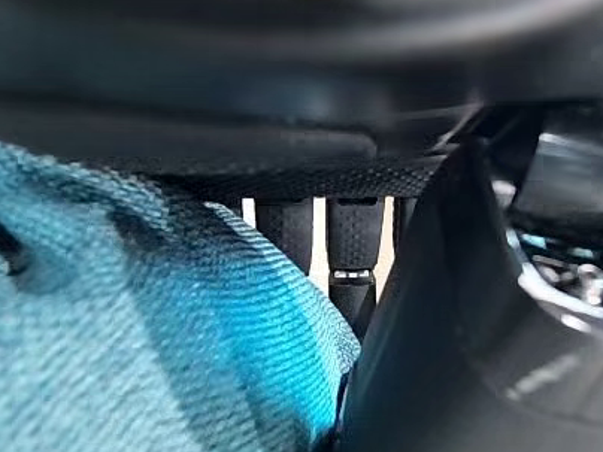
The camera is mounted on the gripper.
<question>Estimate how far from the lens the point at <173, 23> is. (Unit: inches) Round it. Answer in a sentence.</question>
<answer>From the viewpoint of this photo, the point at <173, 23> is 2 inches away.</answer>
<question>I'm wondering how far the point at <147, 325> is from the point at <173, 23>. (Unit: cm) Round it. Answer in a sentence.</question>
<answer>The vector from the point at <173, 23> to the point at <147, 325> has a length of 4 centimeters.</answer>
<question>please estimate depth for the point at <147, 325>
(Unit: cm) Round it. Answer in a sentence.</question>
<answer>The distance from the camera to the point at <147, 325> is 7 centimeters.</answer>
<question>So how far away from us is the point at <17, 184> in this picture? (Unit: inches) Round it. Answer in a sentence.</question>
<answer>The point at <17, 184> has a depth from the camera of 3 inches.</answer>
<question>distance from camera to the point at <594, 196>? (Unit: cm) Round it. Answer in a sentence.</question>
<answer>The camera is separated from the point at <594, 196> by 6 centimeters.</answer>
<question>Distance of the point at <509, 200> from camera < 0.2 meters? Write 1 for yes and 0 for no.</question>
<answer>1</answer>
